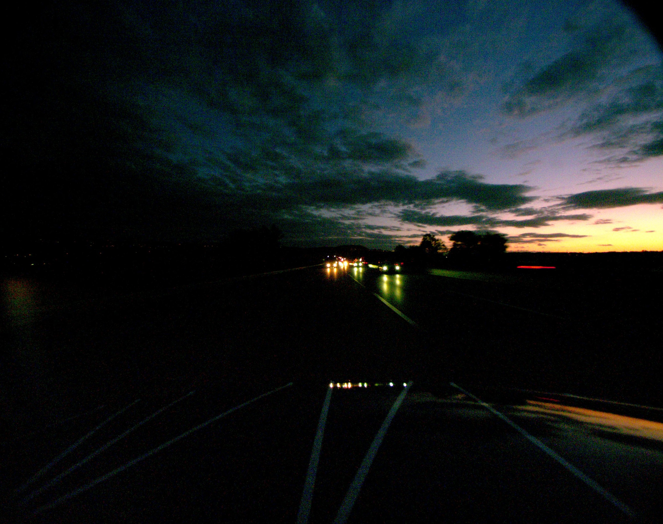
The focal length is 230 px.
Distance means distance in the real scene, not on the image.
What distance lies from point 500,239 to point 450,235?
48.3 ft

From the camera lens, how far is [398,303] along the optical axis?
904 centimetres

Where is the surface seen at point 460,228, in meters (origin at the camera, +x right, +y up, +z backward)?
(32.30, 9.04, -58.74)

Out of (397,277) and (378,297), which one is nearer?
(378,297)

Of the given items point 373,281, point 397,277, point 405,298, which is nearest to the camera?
point 405,298

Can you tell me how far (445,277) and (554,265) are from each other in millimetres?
9180

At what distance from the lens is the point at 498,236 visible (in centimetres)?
4676

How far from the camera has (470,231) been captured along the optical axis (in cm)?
5668

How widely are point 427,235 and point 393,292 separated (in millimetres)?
72468

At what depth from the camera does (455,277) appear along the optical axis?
18683 mm

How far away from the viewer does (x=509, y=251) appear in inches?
1832

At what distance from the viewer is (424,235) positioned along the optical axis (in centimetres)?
7927

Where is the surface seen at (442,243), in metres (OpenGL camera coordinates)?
(34.39, 6.58, -72.94)

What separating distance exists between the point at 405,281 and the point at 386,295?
7.82m

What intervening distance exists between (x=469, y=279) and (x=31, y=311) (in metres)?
20.3

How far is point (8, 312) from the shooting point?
4.98 m

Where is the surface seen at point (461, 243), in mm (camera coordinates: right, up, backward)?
(31905, 5121, -57741)

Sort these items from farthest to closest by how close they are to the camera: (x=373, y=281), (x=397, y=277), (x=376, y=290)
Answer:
(x=397, y=277) > (x=373, y=281) > (x=376, y=290)

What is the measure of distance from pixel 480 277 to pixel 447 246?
6319 cm

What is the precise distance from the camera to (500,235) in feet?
153

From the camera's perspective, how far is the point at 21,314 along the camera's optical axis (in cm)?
515
